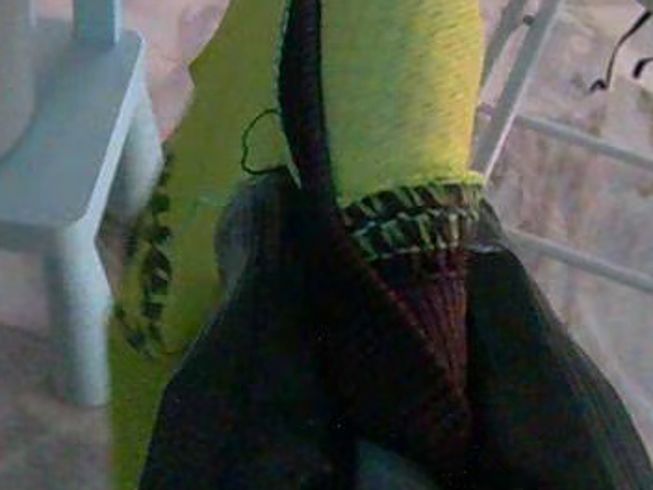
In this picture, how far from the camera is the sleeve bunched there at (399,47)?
7.2 cm
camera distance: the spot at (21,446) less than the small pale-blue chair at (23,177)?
No
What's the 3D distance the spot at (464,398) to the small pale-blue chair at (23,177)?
67.5 cm
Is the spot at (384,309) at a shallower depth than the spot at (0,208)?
Yes
